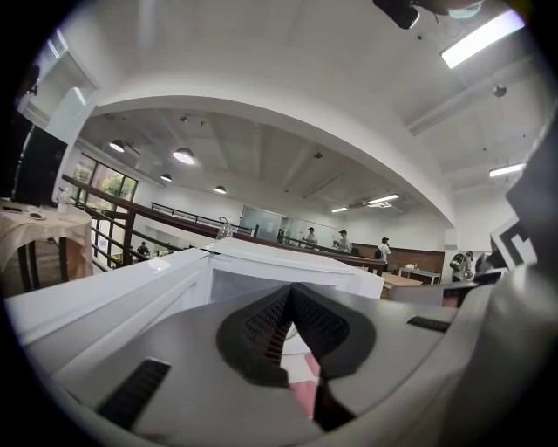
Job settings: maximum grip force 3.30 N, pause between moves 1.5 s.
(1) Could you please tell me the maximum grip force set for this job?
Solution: 3.30 N
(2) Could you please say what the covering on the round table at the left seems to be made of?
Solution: It seems to be made of fabric.
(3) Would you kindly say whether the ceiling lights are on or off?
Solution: The ceiling lights are on.
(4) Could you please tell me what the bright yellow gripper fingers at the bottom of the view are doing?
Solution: The gripper fingers are actually black, and their tips are angled together.
(5) Give me the depth of pixel (328, 160). Roughly is fine. Spell it out.
Solution: ten feet
